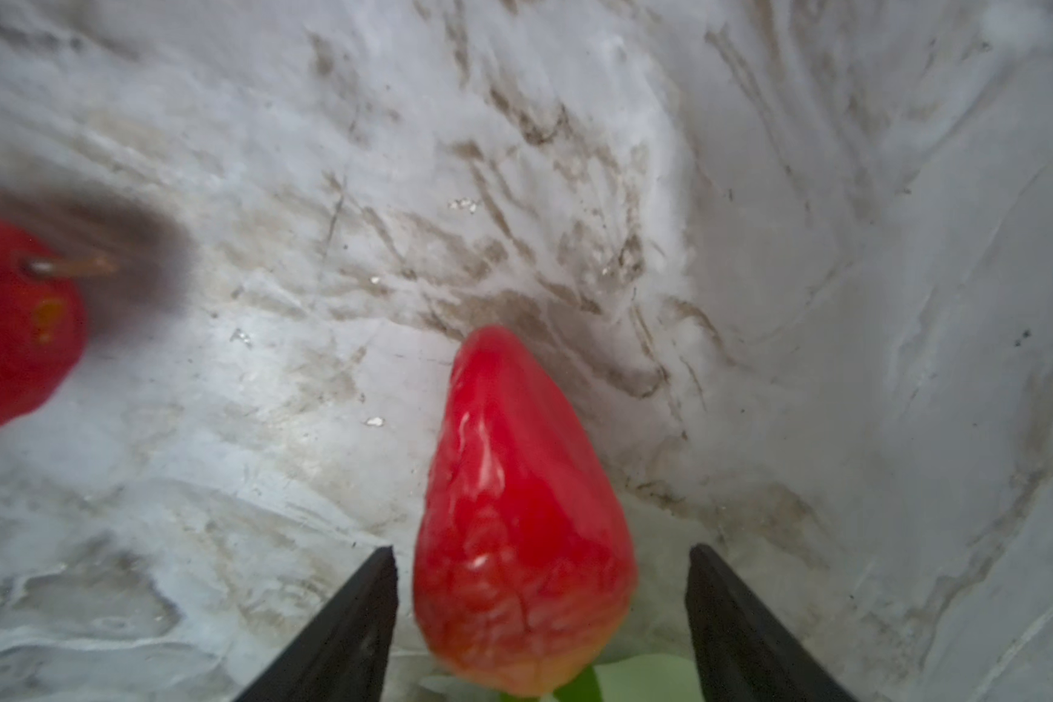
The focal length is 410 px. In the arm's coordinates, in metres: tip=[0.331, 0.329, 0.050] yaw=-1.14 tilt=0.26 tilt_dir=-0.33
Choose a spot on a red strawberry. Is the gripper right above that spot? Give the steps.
Red strawberry: pixel (519, 517)
Where the gripper would land: (539, 566)
Gap right in the picture ≈ -0.006 m
Gap up in the picture ≈ 0.019 m
Picture right, in the arm's axes = (cos(yaw), sin(yaw)) = (cos(-1.14), sin(-1.14)) = (0.418, -0.909)
Picture up, in the arm's axes = (-sin(yaw), cos(yaw)) = (0.909, 0.418)
Move = gap right × picture right + gap up × picture up = -0.006 × (0.418, -0.909) + 0.019 × (0.909, 0.418) = (0.015, 0.013) m
Goal = tip + move = (0.331, 0.329) + (0.015, 0.013) = (0.346, 0.342) m
Length of the move = √(0.015² + 0.013²) = 0.01985 m
Lined up (within 0.02 m)? 0.01985 < 0.02, so yes
